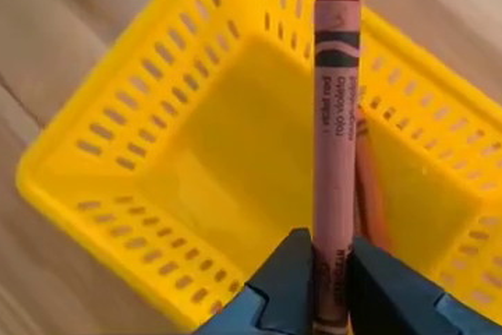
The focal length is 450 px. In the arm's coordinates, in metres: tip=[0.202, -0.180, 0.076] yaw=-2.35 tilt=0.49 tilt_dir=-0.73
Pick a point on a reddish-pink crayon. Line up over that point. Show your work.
Reddish-pink crayon: at (333, 133)
Spot straight below the gripper: (328, 244)
Error right in the picture ≈ -0.003 m
Error up in the picture ≈ 0.023 m
Picture right, in the arm's axes = (cos(yaw), sin(yaw)) = (cos(-2.35), sin(-2.35)) = (-0.703, -0.711)
Picture up, in the arm's axes = (-sin(yaw), cos(yaw)) = (0.711, -0.703)
Move = error right · picture right + error up · picture up = -0.003 · (-0.703, -0.711) + 0.023 · (0.711, -0.703) = (0.018, -0.014) m
Target = tip + move = (0.202, -0.180) + (0.018, -0.014) = (0.220, -0.194) m
Distance to move = √(0.018² + (-0.014)²) = 0.023 m
Lined up to begin with (within 0.02 m)? 0.023 ≥ 0.02, so no
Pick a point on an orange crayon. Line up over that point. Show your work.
Orange crayon: at (371, 204)
Spot straight below the gripper: (328, 244)
Error right in the picture ≈ 0.018 m
Error up in the picture ≈ 0.016 m
Picture right, in the arm's axes = (cos(yaw), sin(yaw)) = (cos(-2.35), sin(-2.35)) = (-0.703, -0.711)
Picture up, in the arm's axes = (-sin(yaw), cos(yaw)) = (0.711, -0.703)
Move = error right · picture right + error up · picture up = 0.018 · (-0.703, -0.711) + 0.016 · (0.711, -0.703) = (-0.001, -0.024) m
Target = tip + move = (0.202, -0.180) + (-0.001, -0.024) = (0.201, -0.204) m
Distance to move = √((-0.001)² + (-0.024)²) = 0.024 m
Lined up to begin with (within 0.02 m)? 0.024 ≥ 0.02, so no
